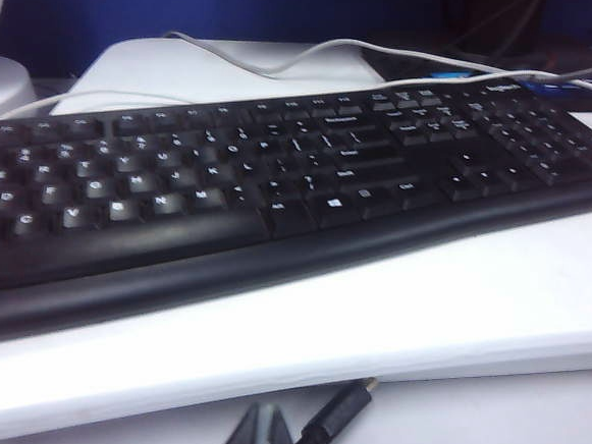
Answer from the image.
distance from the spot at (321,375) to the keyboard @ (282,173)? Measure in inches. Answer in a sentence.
The spot at (321,375) and the keyboard @ (282,173) are 4.3 inches apart.
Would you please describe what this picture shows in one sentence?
A black keyboard rests on a white surface with light-coloured cables behind it, and a black cable connector lies near the bottom edge of the view.
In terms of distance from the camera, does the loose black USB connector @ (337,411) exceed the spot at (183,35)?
No
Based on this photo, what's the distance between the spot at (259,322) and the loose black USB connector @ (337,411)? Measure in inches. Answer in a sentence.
The spot at (259,322) and the loose black USB connector @ (337,411) sit about 1.9 inches from each other.
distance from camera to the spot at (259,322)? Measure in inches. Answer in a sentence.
In camera coordinates, the spot at (259,322) has a depth of 7.5 inches.
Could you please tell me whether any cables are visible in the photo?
Yes, there are cables visible in the photo.
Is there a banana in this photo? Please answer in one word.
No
